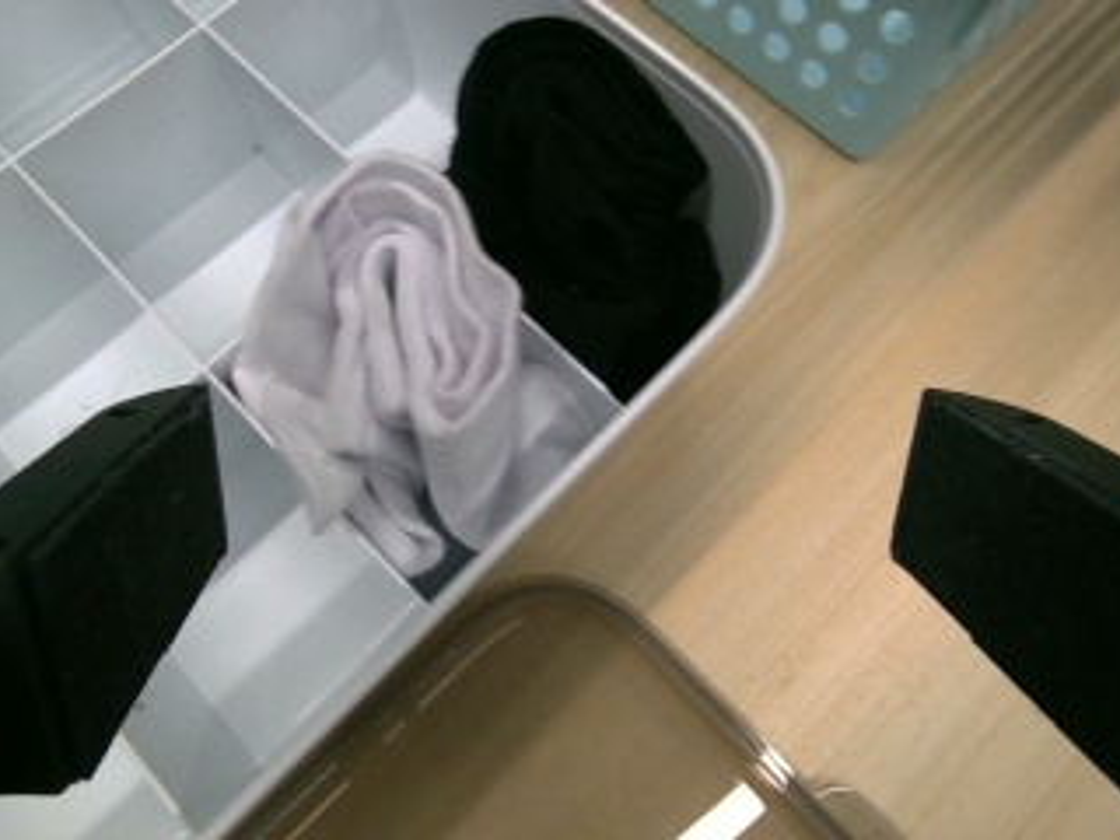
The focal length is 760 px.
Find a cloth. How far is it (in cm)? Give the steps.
Position in the image: (397, 397)
Opposite edges: (270, 435), (521, 296)
Size in the image = sqrt((521 - 270)^2 + (435 - 296)^2) = 287 px
Real size: about 6.3 cm
Distance from the camera = focal length * real size / size in the image = 760 * 6.3 / 287 = 16.7 cm
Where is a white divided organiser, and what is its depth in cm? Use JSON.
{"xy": [47, 159], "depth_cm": 19.6}
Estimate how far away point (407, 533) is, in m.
0.178
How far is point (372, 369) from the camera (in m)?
0.161
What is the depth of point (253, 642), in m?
0.208
